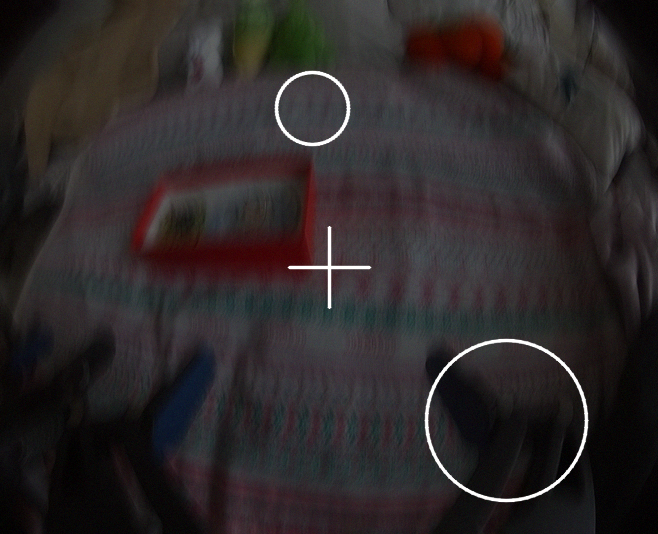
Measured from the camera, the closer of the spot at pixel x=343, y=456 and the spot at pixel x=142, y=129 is the spot at pixel x=343, y=456.
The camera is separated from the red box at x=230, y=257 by 21.9 cm.
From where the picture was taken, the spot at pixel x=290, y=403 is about 18.3 cm away.
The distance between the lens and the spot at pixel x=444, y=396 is 8.2 cm.
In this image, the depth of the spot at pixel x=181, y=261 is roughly 22.2 cm.
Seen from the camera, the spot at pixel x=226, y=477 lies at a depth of 14.2 cm.
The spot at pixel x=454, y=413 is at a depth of 7.3 cm.
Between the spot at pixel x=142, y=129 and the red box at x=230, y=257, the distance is 47.9 cm.
